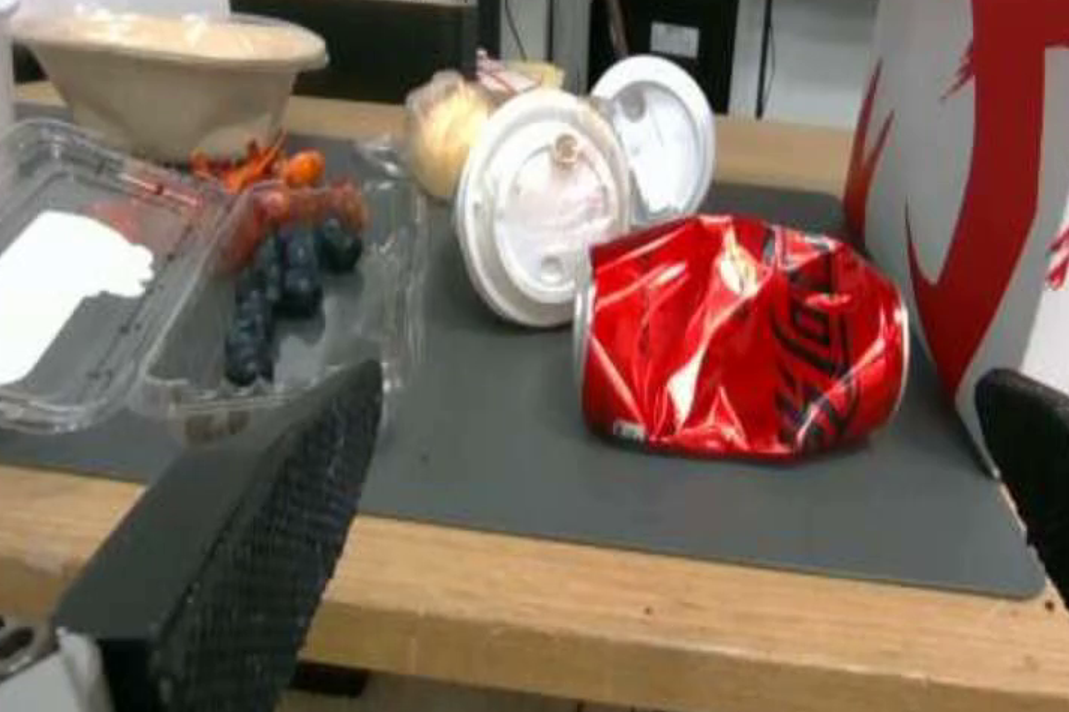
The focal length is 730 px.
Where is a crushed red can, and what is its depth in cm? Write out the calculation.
Pixel: (730, 333)
Opposite edges: (574, 325), (908, 348)
Apparent span = √((908 − 574)² + (348 − 325)²) = 335 px
Real span ≈ 13.5 cm
Distance = focal length × real span / apparent span = 730 × 13.5 / 335 = 29.4 cm
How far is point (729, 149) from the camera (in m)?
0.715
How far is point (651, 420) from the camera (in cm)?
29.7
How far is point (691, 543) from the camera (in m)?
0.260
